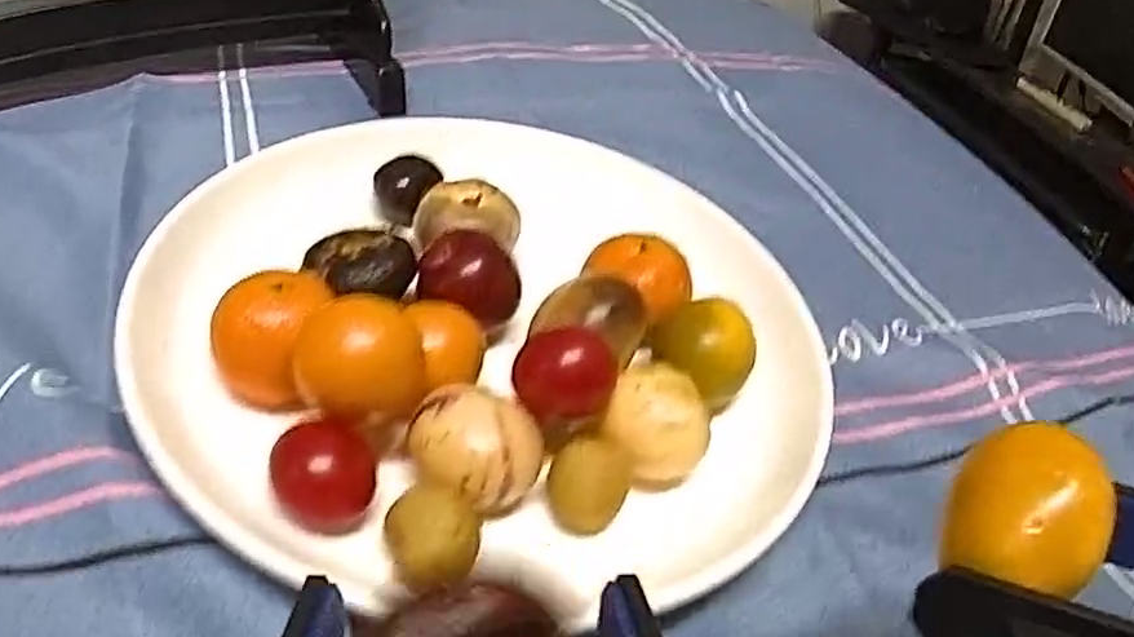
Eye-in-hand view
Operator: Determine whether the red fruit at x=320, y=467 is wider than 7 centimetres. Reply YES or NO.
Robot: NO
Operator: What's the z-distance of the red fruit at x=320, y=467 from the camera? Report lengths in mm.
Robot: 219
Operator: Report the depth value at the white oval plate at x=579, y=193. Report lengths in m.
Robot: 0.355
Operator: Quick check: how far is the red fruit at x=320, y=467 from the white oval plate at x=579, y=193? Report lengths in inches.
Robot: 7.8
